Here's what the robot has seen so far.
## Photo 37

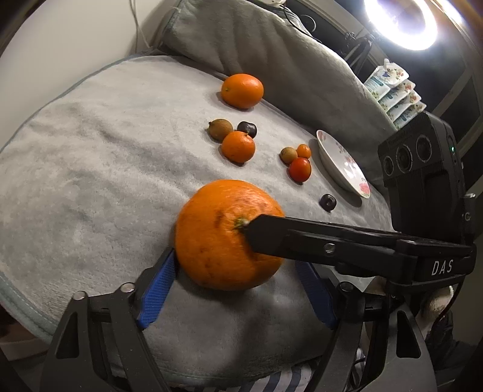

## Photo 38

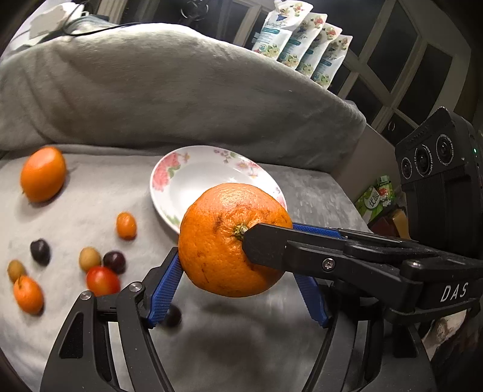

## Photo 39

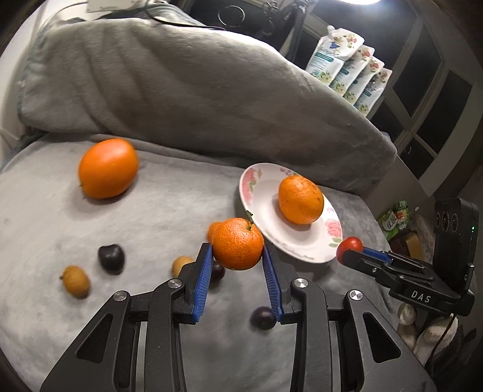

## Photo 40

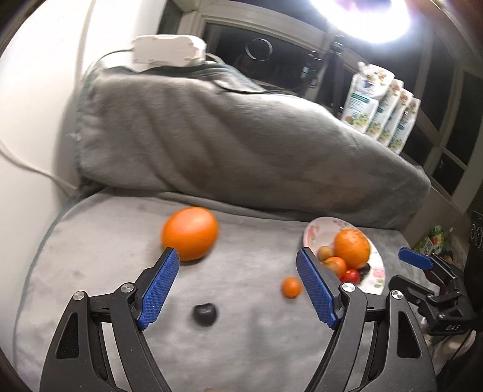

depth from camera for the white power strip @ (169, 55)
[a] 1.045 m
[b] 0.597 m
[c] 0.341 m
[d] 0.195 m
d
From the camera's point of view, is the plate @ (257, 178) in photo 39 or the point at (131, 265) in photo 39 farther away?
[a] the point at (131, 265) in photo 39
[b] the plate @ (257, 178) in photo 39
b
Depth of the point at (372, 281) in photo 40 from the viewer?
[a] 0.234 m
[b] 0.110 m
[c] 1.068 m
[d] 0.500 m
a
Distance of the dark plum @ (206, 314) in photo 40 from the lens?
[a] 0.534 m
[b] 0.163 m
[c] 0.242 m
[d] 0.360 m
b
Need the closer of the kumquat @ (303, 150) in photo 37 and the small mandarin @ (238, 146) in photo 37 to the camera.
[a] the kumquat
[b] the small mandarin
b
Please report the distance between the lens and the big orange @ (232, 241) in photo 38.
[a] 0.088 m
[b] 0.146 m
a
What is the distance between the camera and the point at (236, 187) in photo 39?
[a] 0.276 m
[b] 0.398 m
a
